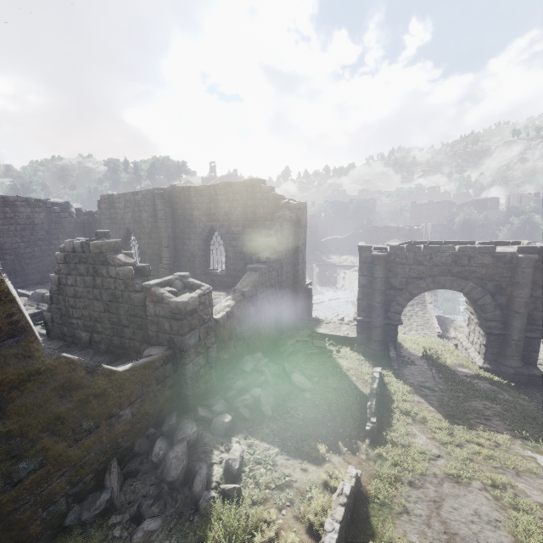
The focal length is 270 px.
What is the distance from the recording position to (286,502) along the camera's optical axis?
573 cm

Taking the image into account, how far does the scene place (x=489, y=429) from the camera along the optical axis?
7.79 meters

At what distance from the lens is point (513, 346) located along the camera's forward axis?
464 inches

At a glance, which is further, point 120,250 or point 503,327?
point 503,327

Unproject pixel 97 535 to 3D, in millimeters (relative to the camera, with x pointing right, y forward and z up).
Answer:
(-3178, 4949, -4818)

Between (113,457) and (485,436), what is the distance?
9.60 meters

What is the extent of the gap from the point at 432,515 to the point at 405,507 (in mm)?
475

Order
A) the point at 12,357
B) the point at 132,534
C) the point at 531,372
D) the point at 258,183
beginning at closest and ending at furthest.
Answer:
the point at 12,357 → the point at 132,534 → the point at 531,372 → the point at 258,183

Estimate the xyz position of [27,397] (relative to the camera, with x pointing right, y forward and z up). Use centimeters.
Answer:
(-411, 458, -212)

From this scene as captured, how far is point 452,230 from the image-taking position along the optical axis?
45375 millimetres

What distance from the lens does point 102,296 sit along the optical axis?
359 inches

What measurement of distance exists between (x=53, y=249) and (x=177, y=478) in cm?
2335

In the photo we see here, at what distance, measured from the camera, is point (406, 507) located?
5.48 m

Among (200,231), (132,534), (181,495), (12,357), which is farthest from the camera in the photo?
(200,231)

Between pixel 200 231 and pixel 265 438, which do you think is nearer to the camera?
pixel 265 438

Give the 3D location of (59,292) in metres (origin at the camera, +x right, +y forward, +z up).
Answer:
(-7.90, 10.13, -0.78)

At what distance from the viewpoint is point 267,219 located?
1659 cm

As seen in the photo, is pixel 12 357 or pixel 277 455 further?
pixel 277 455

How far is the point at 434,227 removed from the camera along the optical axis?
52.9 meters

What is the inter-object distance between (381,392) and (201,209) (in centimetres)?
1499

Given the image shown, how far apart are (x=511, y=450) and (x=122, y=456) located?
972 cm

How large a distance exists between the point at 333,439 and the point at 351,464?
2.95 ft

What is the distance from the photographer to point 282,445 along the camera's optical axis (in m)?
7.35
